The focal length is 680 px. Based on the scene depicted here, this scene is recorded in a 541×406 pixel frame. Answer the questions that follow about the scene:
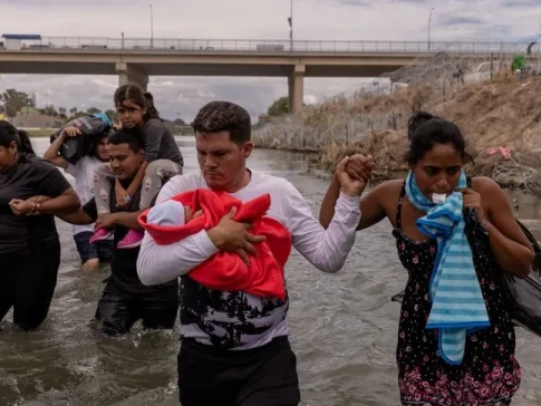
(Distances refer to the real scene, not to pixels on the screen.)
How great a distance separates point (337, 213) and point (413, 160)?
0.43m

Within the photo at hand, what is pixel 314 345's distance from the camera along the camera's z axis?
6.50m

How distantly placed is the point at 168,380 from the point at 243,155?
2.86 m

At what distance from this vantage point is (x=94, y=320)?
5.46 meters

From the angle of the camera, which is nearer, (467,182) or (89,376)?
(467,182)

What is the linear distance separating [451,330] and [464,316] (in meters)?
0.11

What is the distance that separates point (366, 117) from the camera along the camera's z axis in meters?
38.0

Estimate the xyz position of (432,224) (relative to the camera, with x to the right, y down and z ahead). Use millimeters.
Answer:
(703, 95, 2958)

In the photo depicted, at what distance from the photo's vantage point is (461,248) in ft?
9.82

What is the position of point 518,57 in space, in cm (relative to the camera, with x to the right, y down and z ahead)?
(1158, -681, 3177)

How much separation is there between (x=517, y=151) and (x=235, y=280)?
58.6ft

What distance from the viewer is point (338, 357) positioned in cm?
615

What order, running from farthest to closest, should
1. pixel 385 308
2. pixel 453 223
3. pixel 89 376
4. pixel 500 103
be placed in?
pixel 500 103
pixel 385 308
pixel 89 376
pixel 453 223

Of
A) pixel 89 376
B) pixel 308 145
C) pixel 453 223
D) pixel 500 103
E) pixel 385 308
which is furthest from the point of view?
pixel 308 145

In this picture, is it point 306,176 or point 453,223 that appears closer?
point 453,223

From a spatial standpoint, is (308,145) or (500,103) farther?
(308,145)

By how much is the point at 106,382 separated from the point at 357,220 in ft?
9.91

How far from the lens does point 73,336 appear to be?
628 cm

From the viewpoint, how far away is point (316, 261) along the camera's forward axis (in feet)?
10.4

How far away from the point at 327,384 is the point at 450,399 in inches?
97.2

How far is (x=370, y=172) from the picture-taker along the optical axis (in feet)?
10.2

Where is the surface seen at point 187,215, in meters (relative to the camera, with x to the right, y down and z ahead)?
(-0.35, 0.05, 2.87)

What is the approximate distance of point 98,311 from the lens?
5.34 metres
